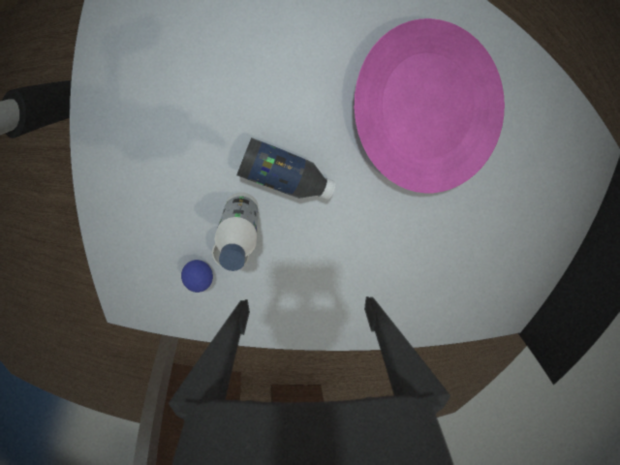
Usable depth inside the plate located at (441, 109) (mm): 27mm
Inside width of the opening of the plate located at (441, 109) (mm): 272mm
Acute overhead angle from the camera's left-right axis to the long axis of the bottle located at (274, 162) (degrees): 26°
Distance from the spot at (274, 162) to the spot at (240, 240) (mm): 107mm
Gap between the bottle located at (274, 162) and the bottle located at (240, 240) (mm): 32mm
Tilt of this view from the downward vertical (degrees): 32°
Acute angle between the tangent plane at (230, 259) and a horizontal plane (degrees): 0°
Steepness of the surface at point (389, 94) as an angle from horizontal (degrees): 0°
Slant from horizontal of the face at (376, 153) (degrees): 30°
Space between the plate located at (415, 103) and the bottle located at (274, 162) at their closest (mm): 60mm
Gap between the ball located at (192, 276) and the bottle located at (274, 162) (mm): 169mm
